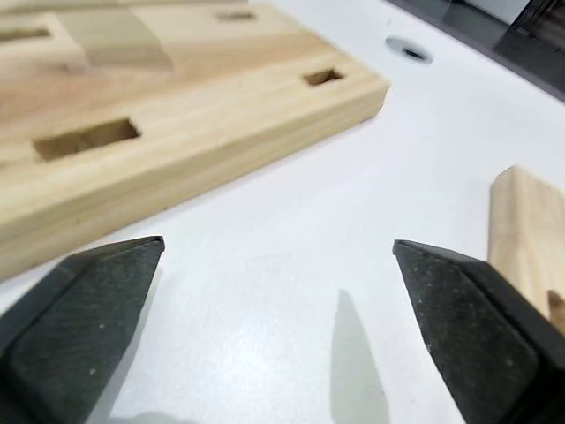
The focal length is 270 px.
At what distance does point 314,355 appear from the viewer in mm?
100

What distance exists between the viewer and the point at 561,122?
0.943ft

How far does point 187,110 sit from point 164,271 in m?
0.075

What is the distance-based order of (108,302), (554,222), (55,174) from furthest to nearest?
(554,222) → (55,174) → (108,302)

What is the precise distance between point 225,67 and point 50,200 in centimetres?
11.4

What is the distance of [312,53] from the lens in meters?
0.188

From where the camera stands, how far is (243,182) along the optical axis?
13.9 centimetres

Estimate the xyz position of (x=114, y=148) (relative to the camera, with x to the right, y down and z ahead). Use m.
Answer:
(-0.065, -0.030, 0.105)

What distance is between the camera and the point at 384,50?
10.93 inches

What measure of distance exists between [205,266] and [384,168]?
12.8 cm

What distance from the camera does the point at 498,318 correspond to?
0.180ft

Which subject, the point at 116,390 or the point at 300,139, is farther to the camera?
the point at 300,139

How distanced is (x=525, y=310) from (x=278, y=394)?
0.240 ft

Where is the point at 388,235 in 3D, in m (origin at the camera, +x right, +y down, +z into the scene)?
(0.057, 0.004, 0.142)

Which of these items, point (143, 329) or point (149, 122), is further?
point (149, 122)

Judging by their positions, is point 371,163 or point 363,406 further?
point 371,163

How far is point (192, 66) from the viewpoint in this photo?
0.147 meters

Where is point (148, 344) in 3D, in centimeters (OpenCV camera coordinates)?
(-4.4, 3.9, 9.0)

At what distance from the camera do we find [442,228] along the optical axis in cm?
15.4

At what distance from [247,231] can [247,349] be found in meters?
0.050

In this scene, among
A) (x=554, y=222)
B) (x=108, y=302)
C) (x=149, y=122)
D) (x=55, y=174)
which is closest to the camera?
(x=108, y=302)

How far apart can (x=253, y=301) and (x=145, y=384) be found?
0.043 meters

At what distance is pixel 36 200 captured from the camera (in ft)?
0.282
